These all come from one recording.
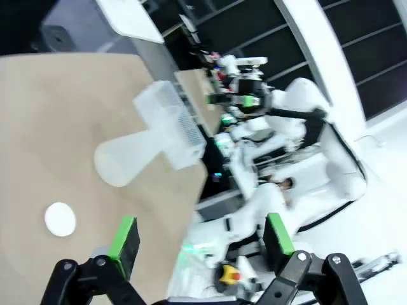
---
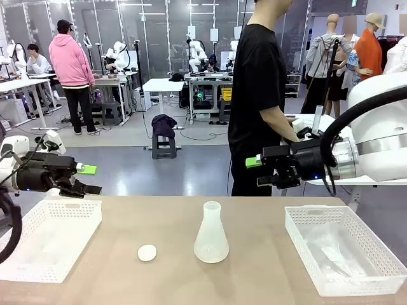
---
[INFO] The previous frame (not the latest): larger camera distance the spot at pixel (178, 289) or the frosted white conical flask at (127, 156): spot at pixel (178, 289)
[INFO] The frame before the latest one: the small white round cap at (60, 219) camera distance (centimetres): 30.0
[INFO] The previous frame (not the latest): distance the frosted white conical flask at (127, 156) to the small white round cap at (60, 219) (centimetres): 19.5
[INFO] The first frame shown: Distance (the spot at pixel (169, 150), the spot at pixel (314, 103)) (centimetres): 46.2
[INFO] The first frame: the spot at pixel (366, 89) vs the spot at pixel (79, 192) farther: spot at pixel (366, 89)
